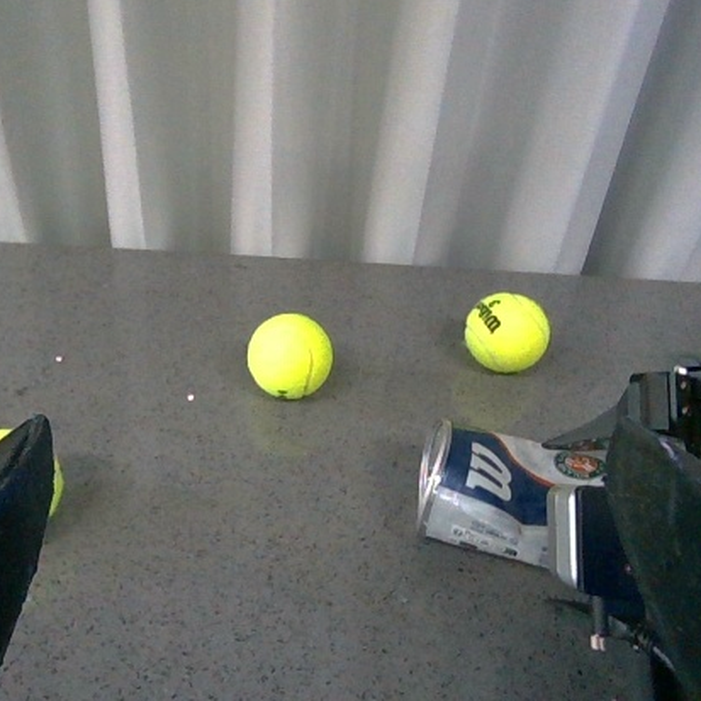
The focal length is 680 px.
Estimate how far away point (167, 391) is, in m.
0.55
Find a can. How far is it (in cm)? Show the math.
Location: (487, 481)
Edge pixels: (495, 553), (518, 438)
Span in the image = sqrt((518 - 495)^2 + (553 - 438)^2) = 117 px
Actual span: about 7.0 cm
Distance from the camera = focal length * actual span / span in the image = 680 * 7.0 / 117 = 40.7 cm
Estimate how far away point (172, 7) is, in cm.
63.1
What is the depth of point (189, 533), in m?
0.43
